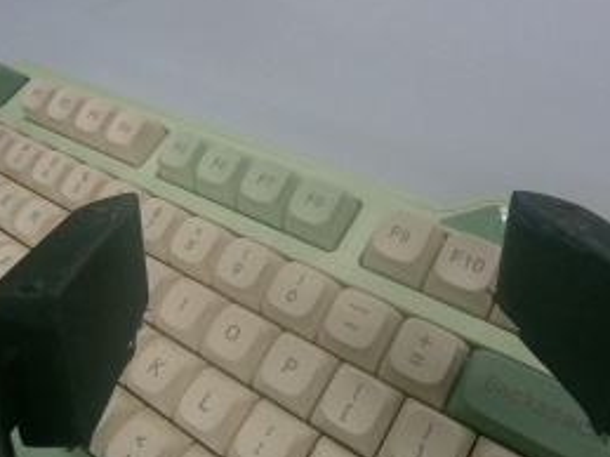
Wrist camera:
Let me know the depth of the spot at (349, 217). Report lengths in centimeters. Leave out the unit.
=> 15.9
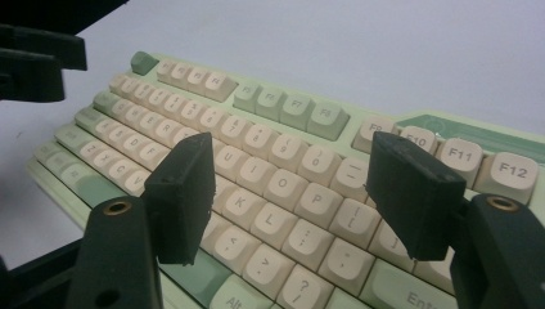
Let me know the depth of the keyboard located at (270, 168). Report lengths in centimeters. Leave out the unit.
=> 14.8
